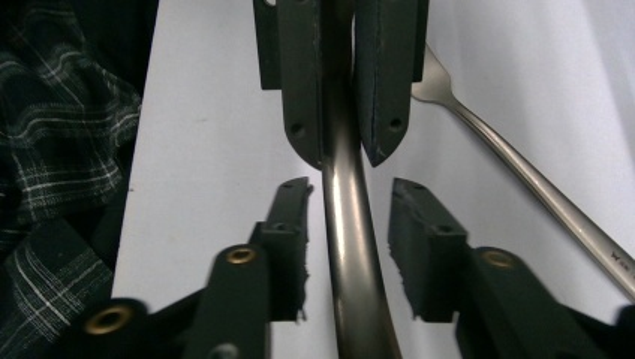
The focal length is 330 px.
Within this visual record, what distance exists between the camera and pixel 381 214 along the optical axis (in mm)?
142

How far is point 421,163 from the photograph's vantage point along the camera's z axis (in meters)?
0.148

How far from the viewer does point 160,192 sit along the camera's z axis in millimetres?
148

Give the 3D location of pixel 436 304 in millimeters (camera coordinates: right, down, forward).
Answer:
(23, 24, 62)

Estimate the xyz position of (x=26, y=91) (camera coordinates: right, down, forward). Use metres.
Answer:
(-0.204, -0.061, 0.227)

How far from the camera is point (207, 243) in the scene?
5.53 inches

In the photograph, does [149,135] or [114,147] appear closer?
[149,135]

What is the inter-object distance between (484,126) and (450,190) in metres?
0.035

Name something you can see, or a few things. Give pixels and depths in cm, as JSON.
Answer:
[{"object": "metal fork", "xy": [517, 163], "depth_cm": 14.4}]

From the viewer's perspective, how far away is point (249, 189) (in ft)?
0.483

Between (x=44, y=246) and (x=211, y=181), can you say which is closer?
(x=211, y=181)

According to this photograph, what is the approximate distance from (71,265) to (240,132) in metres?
0.126

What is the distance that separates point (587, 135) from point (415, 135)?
79 millimetres

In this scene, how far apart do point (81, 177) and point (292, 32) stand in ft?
0.760

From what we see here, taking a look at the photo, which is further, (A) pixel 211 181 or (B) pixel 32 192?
(B) pixel 32 192

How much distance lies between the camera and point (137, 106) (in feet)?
0.765

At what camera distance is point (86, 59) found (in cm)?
25.1

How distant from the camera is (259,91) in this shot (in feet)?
0.532
